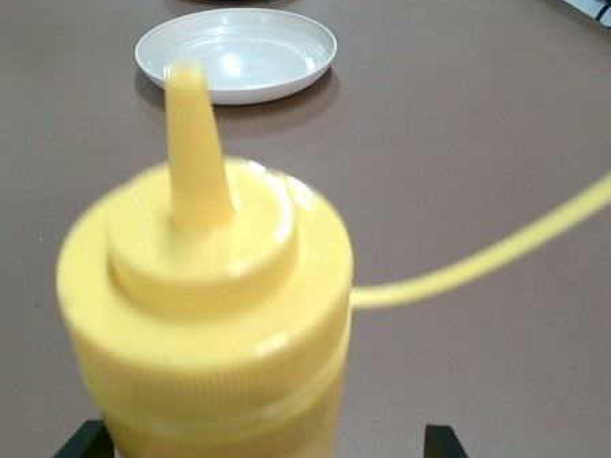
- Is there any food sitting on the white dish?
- No, it looks empty.
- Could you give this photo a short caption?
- A yellow squeeze bottle stands in front of a shallow white dish on a brownish-grey surface.
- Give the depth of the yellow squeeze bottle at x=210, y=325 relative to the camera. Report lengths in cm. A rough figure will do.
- 9 centimeters
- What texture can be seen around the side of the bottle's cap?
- It has fine vertical ridges running around it.
